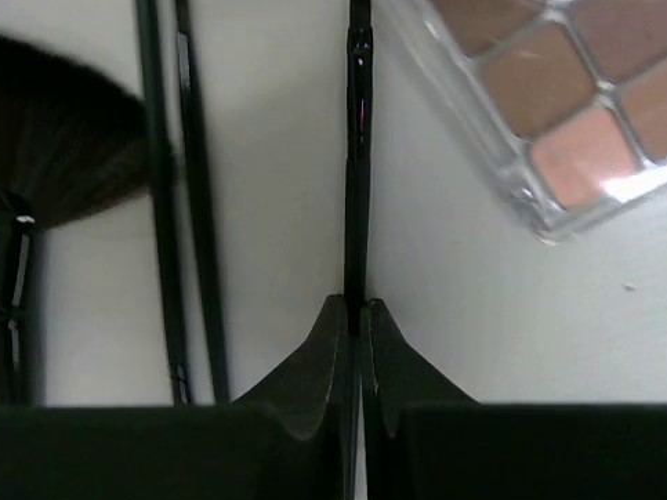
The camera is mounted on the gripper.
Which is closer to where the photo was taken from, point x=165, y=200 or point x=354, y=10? point x=354, y=10
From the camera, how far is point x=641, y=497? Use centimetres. 3.0 centimetres
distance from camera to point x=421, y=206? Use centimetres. 13.2 centimetres
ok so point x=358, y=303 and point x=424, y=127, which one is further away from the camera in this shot point x=358, y=303
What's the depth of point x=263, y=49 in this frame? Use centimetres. 12.1 centimetres
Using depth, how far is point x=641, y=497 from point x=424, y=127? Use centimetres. 10.2 centimetres
